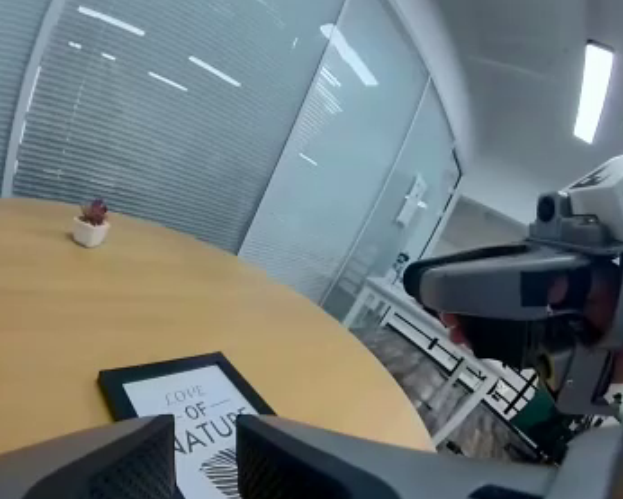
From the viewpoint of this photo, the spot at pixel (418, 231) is 3339 mm away.
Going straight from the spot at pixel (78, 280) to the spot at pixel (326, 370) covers 415 mm.
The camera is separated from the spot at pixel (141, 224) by 669 mm.
